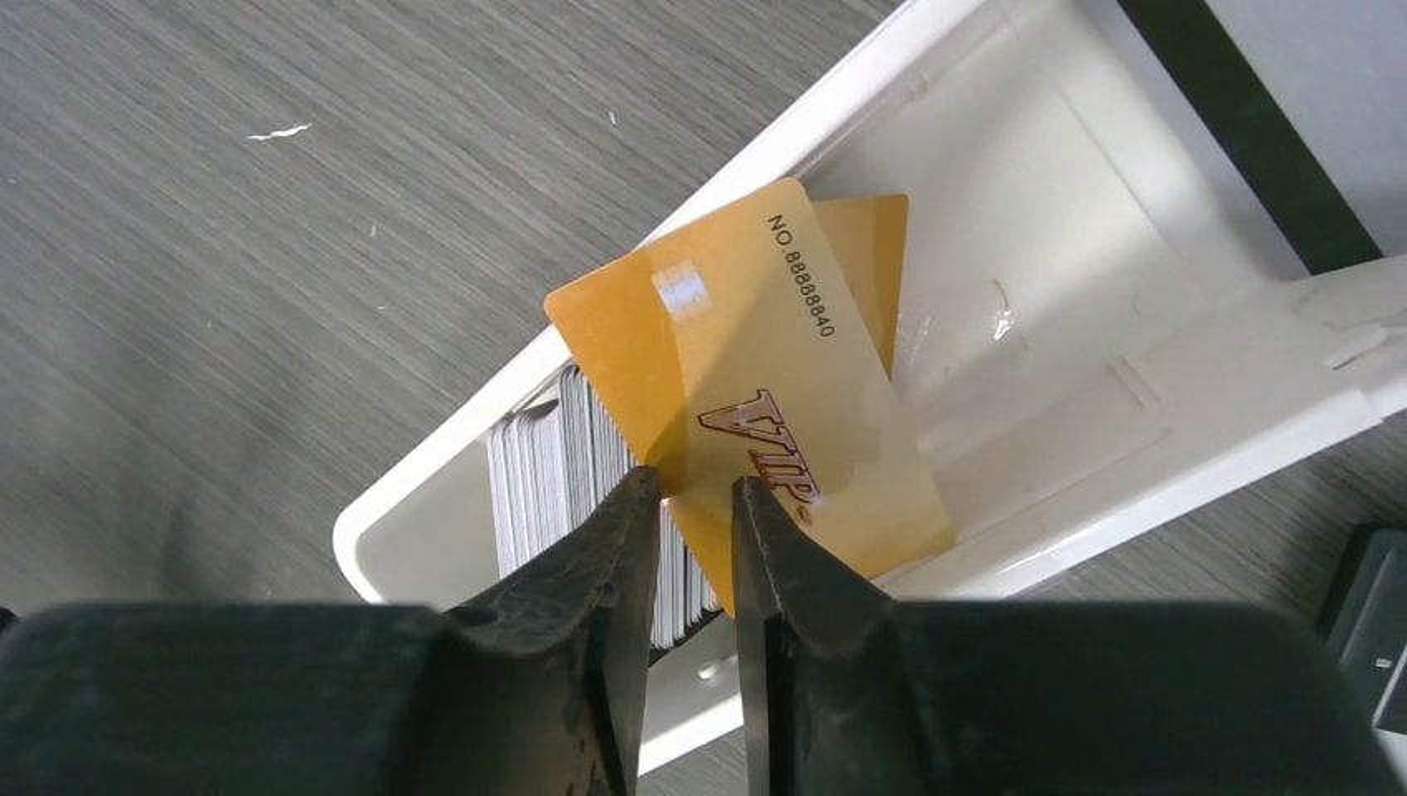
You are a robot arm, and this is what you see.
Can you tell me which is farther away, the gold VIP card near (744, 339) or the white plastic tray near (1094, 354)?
The white plastic tray

